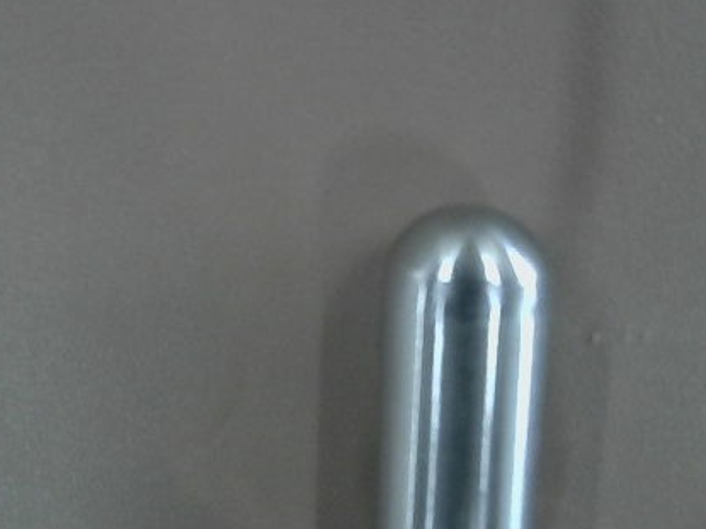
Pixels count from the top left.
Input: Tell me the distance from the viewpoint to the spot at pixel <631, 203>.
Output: 4.9 inches
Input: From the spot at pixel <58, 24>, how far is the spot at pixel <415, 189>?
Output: 2.4 inches
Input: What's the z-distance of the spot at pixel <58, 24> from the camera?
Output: 4.7 inches
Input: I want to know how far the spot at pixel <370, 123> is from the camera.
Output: 4.8 inches
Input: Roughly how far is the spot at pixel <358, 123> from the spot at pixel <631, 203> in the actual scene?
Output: 1.8 inches
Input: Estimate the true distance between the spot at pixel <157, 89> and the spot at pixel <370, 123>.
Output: 1.3 inches
